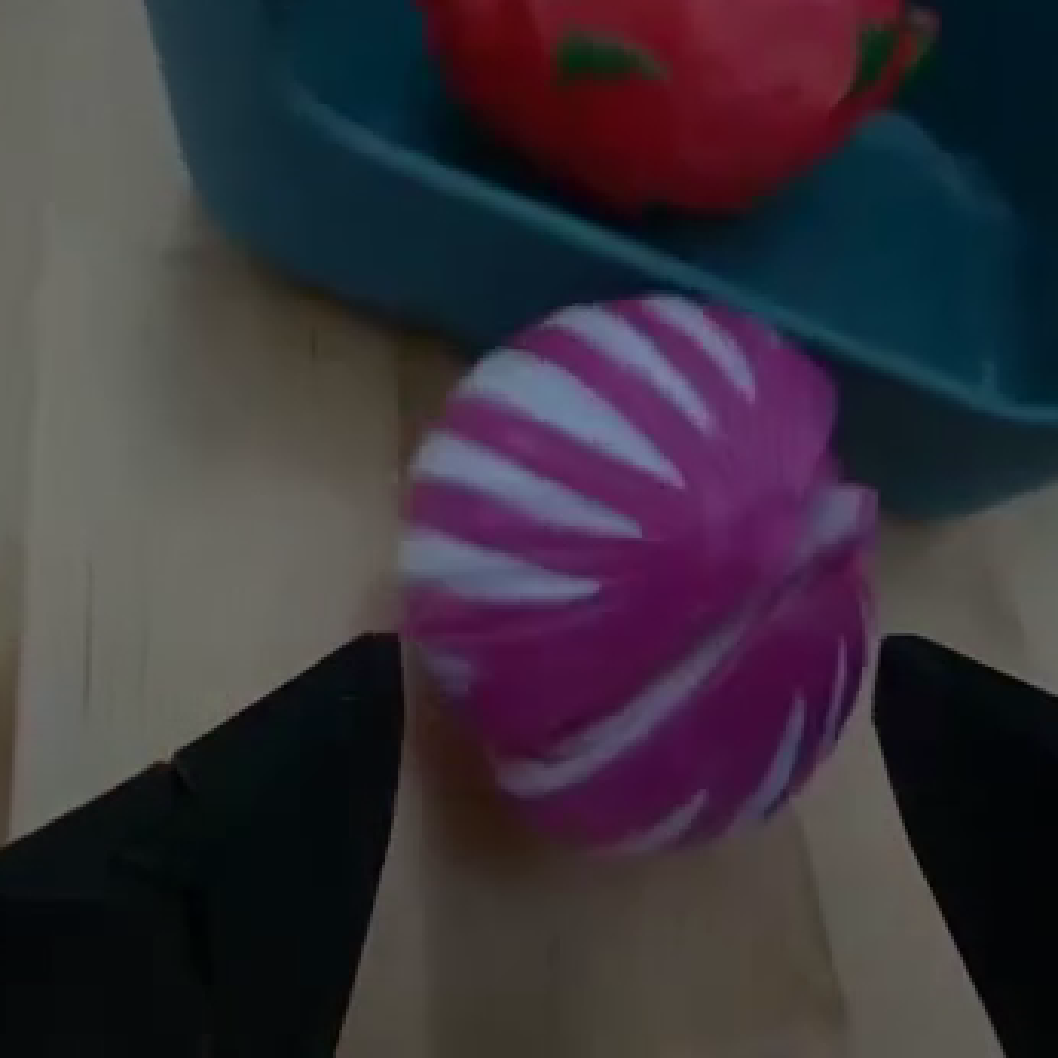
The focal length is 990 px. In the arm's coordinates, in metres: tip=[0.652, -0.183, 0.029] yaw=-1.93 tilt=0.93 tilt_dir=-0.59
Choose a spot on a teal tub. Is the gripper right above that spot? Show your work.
Teal tub: pixel (1004, 295)
Going straight down, the gripper lands at: (643, 690)
Gap right in the image ≈ 0.076 m
Gap up in the image ≈ 0.085 m
Image right, in the arm's axes = (cos(yaw), sin(yaw)) = (cos(-1.93), sin(-1.93)) = (-0.352, -0.936)
Image up, in the arm's axes = (-sin(yaw), cos(yaw)) = (0.936, -0.352)
Move = gap right × image right + gap up × image up = 0.076 × (-0.352, -0.936) + 0.085 × (0.936, -0.352) = (0.053, -0.101) m
Target = tip + move = (0.652, -0.183) + (0.053, -0.101) = (0.705, -0.284) m
Length of the move = √(0.053² + (-0.101)²) = 0.114 m
Lined up (within 0.02 m)? 0.114 ≥ 0.02, so no
